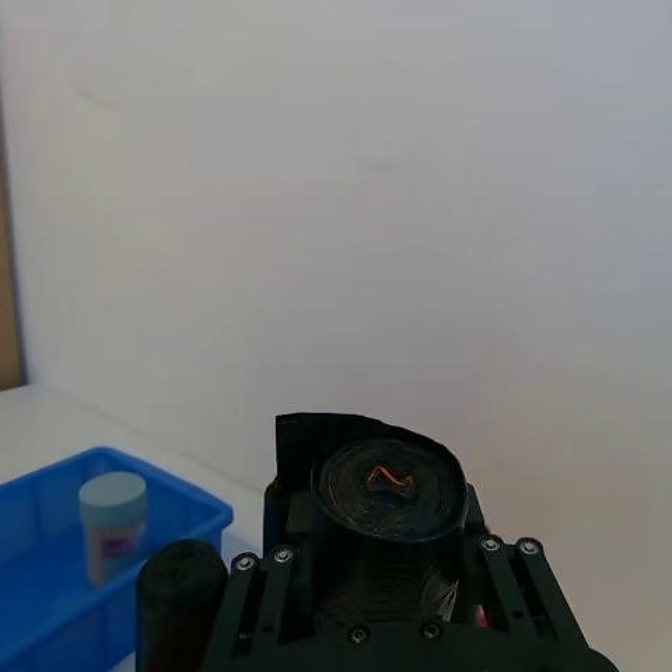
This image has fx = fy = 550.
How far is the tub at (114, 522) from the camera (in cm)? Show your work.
Physical size ≈ 4.6 cm
Edges: (83, 531), (145, 524)
Size in pixels = √((145 - 83)² + (531 - 524)²) = 62 px
Depth = focal length · physical size / size in pixels = 550 · 4.6 / 62 = 40.8 cm
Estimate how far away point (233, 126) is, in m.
0.517
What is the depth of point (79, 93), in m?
0.622
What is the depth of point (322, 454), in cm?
14.8
